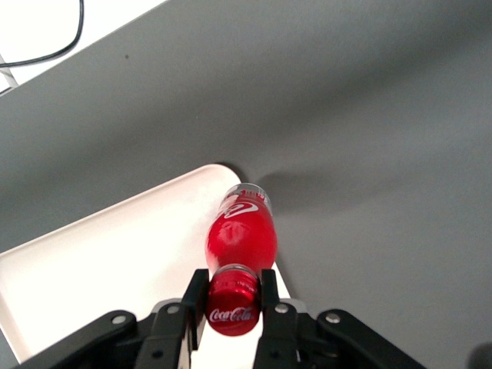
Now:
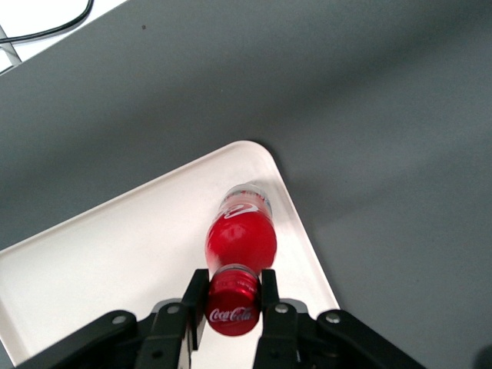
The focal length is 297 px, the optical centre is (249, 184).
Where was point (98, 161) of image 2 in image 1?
[86, 177]
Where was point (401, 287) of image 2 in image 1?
[355, 297]
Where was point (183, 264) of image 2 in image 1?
[161, 270]
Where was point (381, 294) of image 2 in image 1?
[337, 303]
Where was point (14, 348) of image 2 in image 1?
[15, 337]
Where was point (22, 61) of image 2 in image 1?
[18, 84]
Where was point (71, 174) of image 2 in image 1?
[63, 187]
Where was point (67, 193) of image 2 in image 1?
[59, 204]
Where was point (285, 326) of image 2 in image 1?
on the gripper
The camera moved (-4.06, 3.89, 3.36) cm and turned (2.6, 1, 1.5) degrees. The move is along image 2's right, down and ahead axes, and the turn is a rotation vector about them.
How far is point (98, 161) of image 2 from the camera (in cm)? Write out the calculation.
Same point in image 1: (86, 177)
Lens distortion: small
With the camera's turn undone = (86, 177) rotated by (-2.6, -1, -1.5) degrees = (79, 195)
Shift in y = 195 - 161 = 34 px
Pixels from centre = 195 - 184 = 11 px
Depth = (focal length × move down - pixels from centre × move ahead) / shift = (297 × 3.89 - 11 × 3.36) / 34 = (1155.33 - 36.96) / 34 = 1118.37 / 34 = 32.9 cm
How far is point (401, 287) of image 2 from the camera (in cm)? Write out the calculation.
Same point in image 1: (355, 297)
Lens distortion: small
With the camera's turn undone = (355, 297) rotated by (-2.6, -1, -1.5) degrees = (354, 309)
Shift in x = 354 - 401 = -47 px
Pixels from centre = 354 - 249 = 105 px
Depth = (focal length × move right - pixels from centre × move ahead) / shift = (297 × (-4.06) - 105 × 3.36) / (-47) = (-1205.82 - 352.8) / (-47) = -1558.62 / (-47) = 33.2 cm
